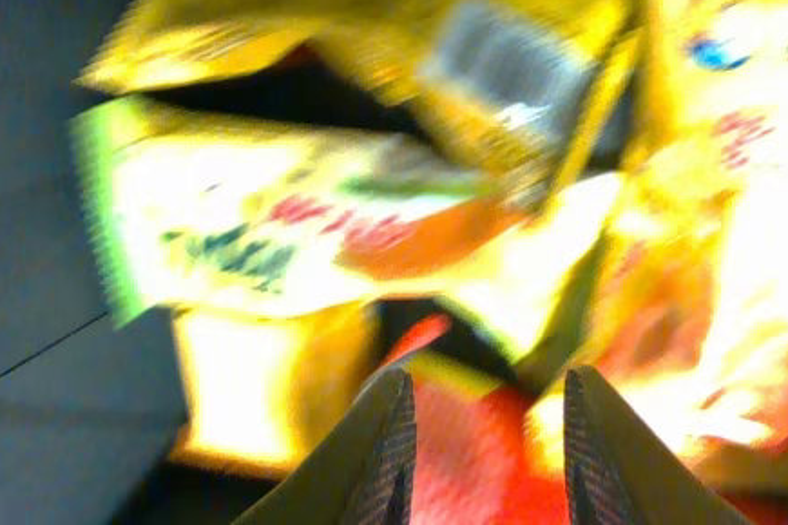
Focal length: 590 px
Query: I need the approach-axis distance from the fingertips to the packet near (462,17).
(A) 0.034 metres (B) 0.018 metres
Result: (A) 0.034 metres
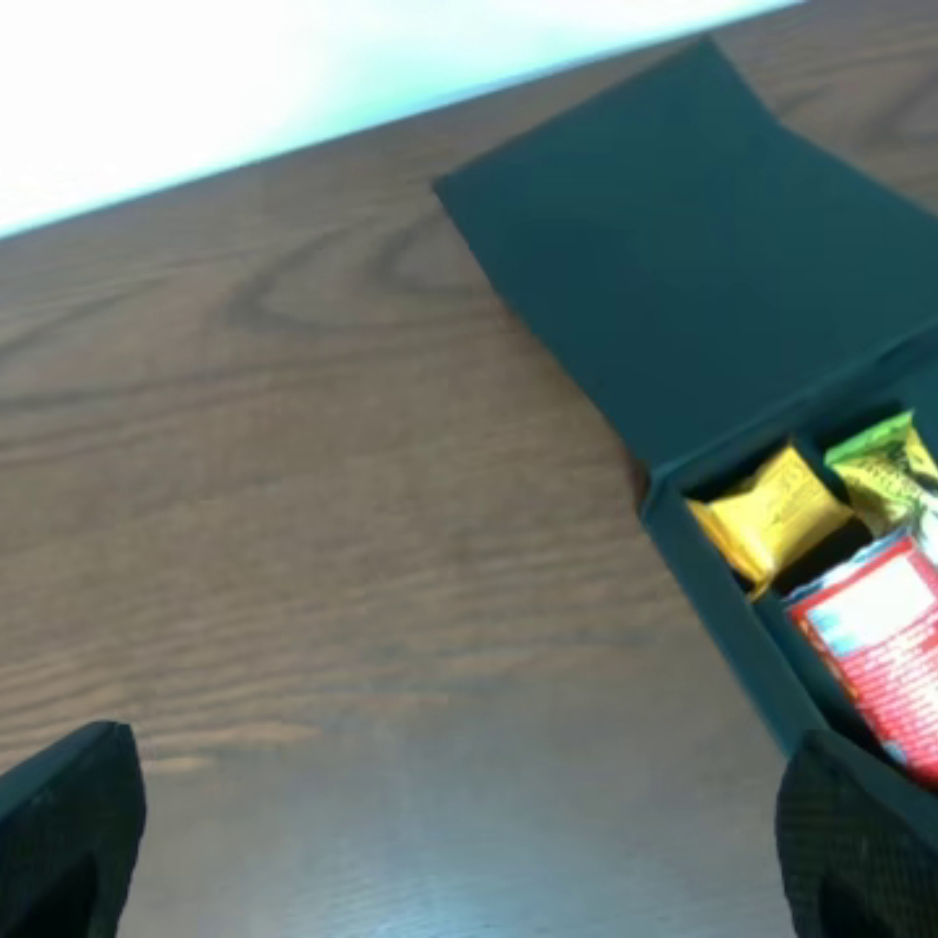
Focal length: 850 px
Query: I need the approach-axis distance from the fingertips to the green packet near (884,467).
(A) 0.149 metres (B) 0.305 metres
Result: (B) 0.305 metres
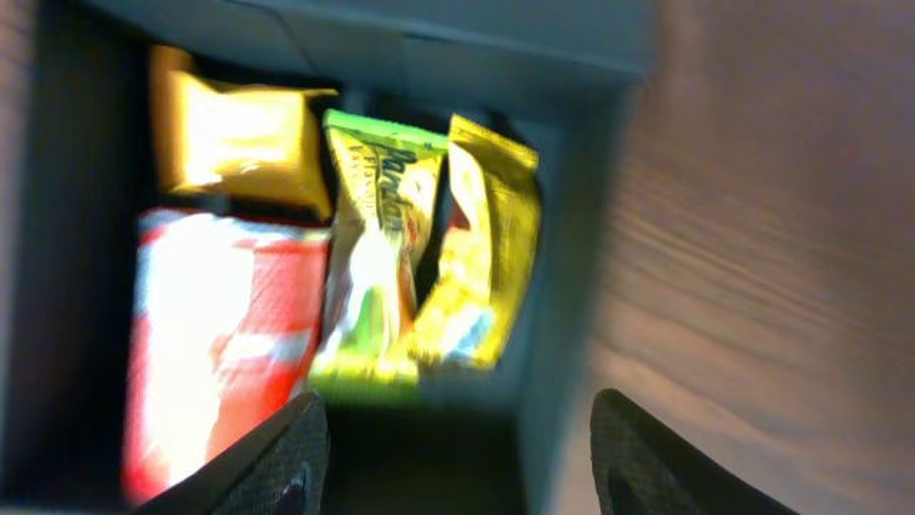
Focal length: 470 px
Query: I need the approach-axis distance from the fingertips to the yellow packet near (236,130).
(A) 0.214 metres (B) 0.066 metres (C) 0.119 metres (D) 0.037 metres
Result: (C) 0.119 metres
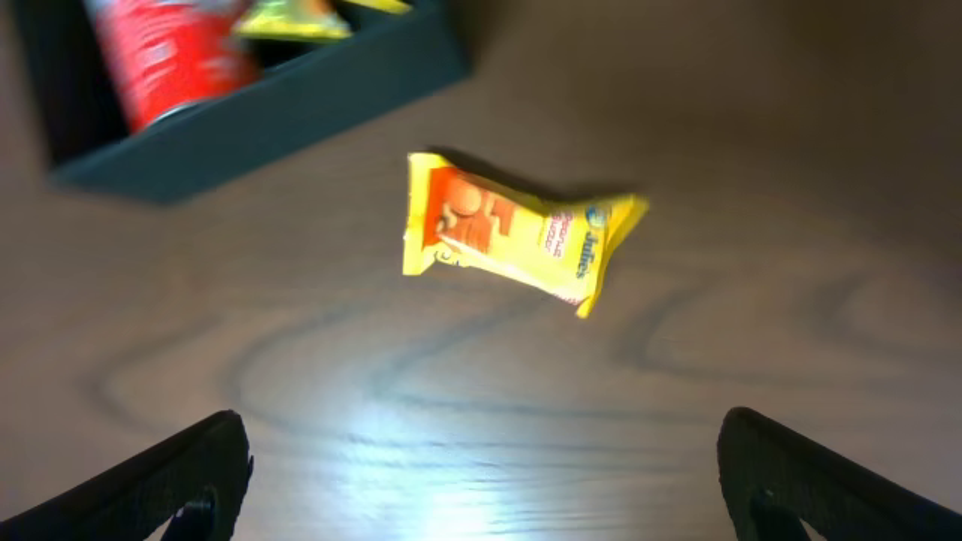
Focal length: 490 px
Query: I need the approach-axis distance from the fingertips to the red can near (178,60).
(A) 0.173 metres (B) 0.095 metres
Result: (A) 0.173 metres
